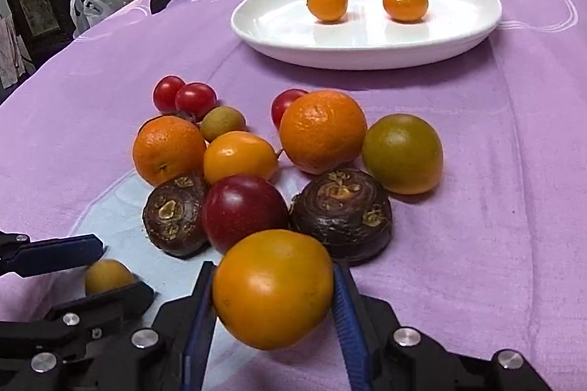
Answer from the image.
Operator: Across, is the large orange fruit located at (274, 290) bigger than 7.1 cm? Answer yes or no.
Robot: No
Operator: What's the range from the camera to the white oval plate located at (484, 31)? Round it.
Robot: 8 in
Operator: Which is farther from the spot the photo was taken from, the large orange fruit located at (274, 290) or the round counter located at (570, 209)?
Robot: The round counter
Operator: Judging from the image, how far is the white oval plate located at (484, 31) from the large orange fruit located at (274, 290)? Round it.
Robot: 9 in
